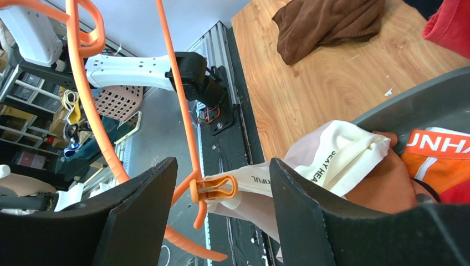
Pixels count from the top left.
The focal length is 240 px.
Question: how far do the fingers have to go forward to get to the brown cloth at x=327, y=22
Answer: About 33.7cm, forward only.

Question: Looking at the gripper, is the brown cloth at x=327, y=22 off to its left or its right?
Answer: I'm going with right.

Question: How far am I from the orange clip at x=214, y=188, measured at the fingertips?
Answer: The fingertips are 4.3cm from the orange clip at x=214, y=188.

